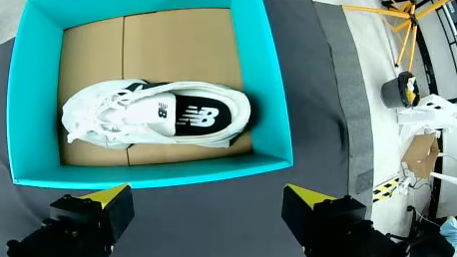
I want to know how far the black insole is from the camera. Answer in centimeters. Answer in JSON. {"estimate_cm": 30.2}
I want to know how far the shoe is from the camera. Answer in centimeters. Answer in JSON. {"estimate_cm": 25.5}
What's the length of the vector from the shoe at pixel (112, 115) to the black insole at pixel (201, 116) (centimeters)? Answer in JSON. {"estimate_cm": 12.5}
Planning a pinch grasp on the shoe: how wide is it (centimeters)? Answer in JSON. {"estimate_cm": 7.3}
